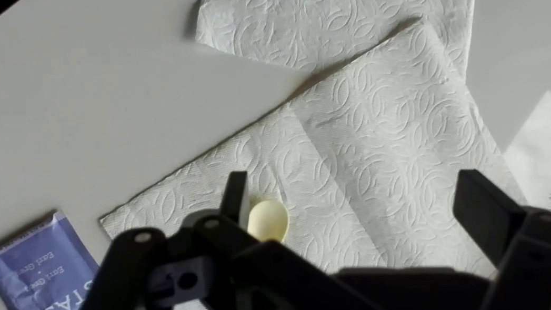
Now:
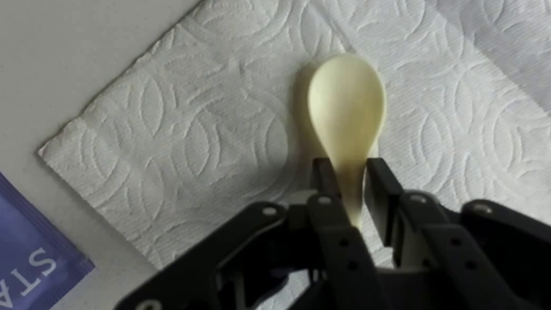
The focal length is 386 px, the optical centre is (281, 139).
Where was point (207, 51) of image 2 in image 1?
[206, 181]
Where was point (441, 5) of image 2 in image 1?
[337, 178]
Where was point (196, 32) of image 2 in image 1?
[202, 168]
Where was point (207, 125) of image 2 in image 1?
hidden
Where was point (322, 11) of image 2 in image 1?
[273, 170]
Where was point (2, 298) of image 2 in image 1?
[66, 304]
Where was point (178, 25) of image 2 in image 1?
[193, 162]
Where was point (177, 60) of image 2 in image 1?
[188, 183]
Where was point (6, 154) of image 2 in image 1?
[80, 220]
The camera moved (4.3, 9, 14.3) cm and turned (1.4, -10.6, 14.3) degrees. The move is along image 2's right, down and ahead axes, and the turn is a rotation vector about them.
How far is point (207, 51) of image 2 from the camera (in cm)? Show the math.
In image 1: (206, 181)
Lens distortion: small
Corrected for the turn = (206, 181) rotated by (-1.4, 10.6, -14.3) degrees = (291, 198)
Parallax in y = 198 - 51 = 147 px
Pixels from centre = 198 - 139 = 59 px
Depth = (focal length * move down - pixels from centre * move ahead) / parallax = (386 * 9 - 59 * 14.3) / 147 = (3474 - 843.7) / 147 = 2630.3 / 147 = 17.9 cm
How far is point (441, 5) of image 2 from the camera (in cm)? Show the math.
In image 1: (337, 178)
Lens distortion: small
Corrected for the turn = (337, 178) rotated by (-1.4, 10.6, -14.3) degrees = (422, 165)
Parallax in y = 165 - 5 = 160 px
Pixels from centre = 165 - 139 = 26 px
Depth = (focal length * move down - pixels from centre * move ahead) / parallax = (386 * 9 - 26 * 14.3) / 160 = (3474 - 371.8) / 160 = 3102.2 / 160 = 19.4 cm
